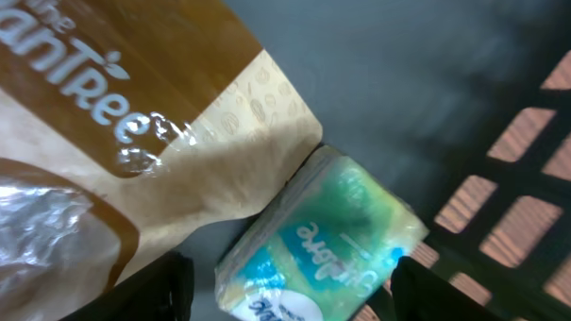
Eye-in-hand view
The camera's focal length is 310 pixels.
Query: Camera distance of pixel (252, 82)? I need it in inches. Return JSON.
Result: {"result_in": 4.5}
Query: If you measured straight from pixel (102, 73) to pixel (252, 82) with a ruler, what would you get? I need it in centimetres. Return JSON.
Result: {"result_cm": 4.9}
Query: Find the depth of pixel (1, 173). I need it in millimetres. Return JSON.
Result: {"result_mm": 84}
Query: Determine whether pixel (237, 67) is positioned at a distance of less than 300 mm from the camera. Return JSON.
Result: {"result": true}
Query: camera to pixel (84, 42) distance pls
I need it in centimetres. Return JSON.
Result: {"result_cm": 9.2}
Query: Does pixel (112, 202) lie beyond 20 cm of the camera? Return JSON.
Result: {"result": false}
